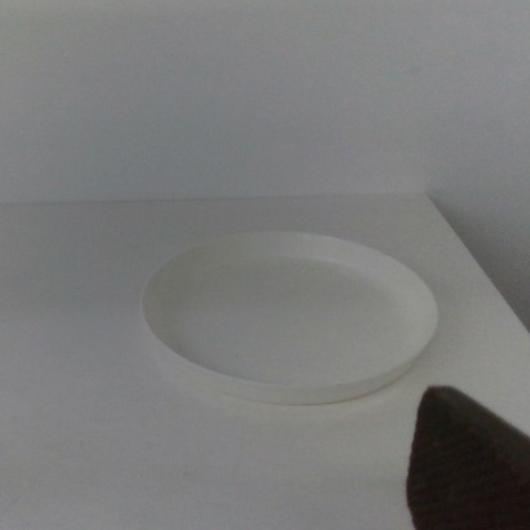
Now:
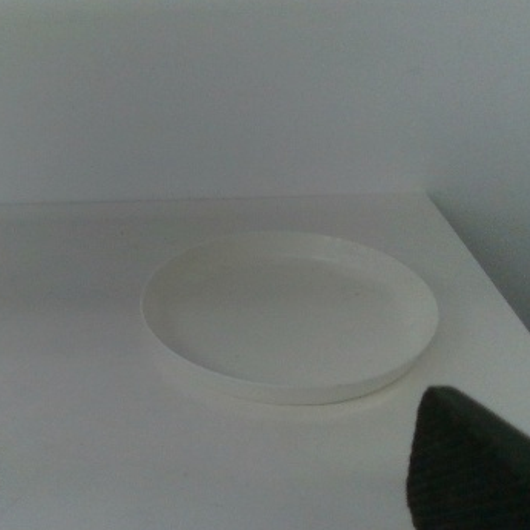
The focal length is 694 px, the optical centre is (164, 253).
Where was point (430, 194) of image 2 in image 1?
[430, 194]
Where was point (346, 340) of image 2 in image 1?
[346, 340]
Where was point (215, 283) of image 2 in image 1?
[215, 283]
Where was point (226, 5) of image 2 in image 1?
[226, 5]
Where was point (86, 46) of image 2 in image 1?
[86, 46]
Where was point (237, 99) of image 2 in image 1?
[237, 99]
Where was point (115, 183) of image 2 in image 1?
[115, 183]
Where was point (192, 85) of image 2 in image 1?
[192, 85]
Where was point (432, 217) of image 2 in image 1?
[432, 217]
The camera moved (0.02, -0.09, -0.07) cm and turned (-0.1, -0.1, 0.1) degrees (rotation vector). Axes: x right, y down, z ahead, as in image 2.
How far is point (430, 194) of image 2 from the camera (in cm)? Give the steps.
In image 1: (430, 194)
Lens distortion: small
With the camera's turn undone = (430, 194) rotated by (0.1, 0.1, -0.1) degrees = (431, 192)
Shift in y = 192 - 194 = -2 px, too small to triangulate
Depth: about 64.4 cm
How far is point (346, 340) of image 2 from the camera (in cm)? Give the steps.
In image 1: (346, 340)
Lens distortion: small
With the camera's turn undone = (346, 340) rotated by (0.1, 0.1, -0.1) degrees = (347, 338)
Shift in y = 338 - 340 = -2 px, too small to triangulate
Depth: about 43.8 cm
